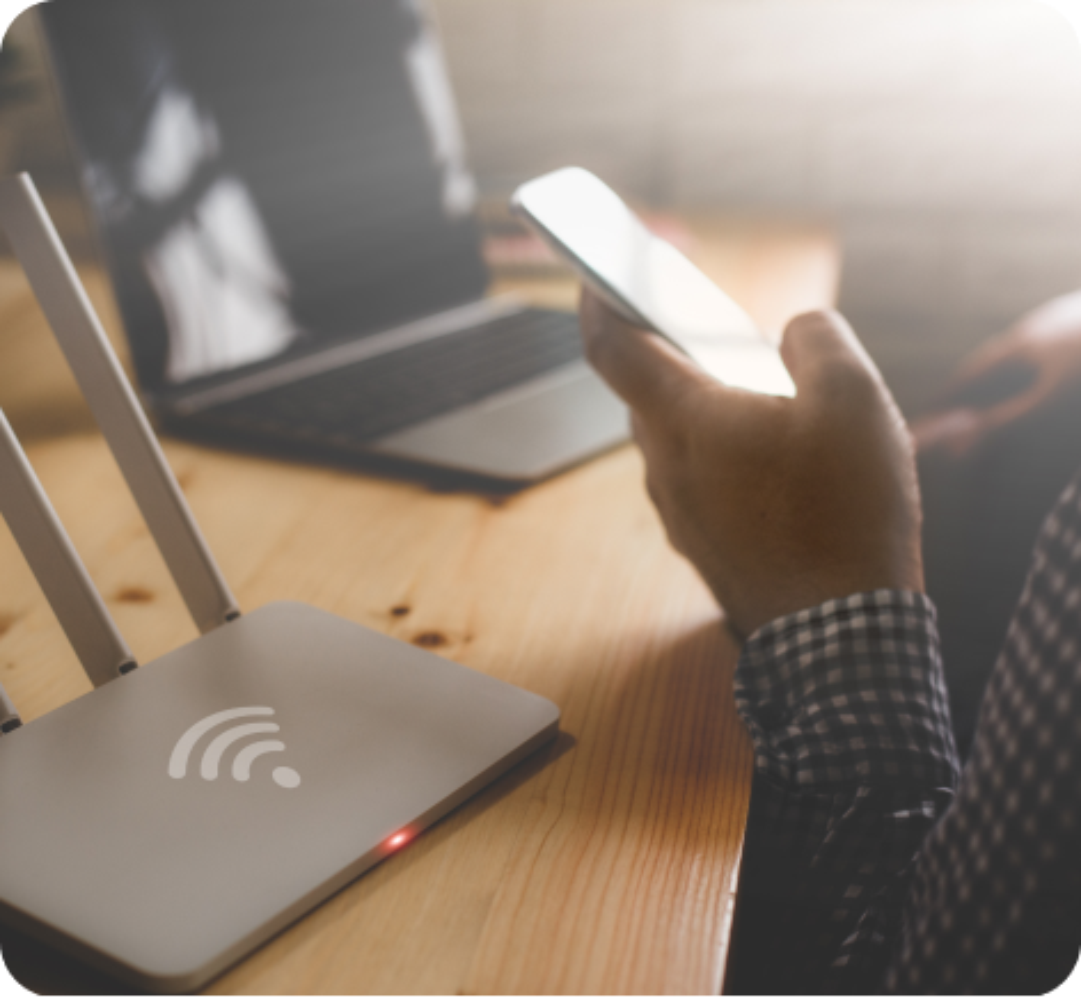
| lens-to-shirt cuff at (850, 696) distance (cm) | 48.8 |
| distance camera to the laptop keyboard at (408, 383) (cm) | 75.7 |
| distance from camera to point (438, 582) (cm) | 59.6 |
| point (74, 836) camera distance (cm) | 43.5 |
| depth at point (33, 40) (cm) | 67.1 |
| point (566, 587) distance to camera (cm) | 59.1 |
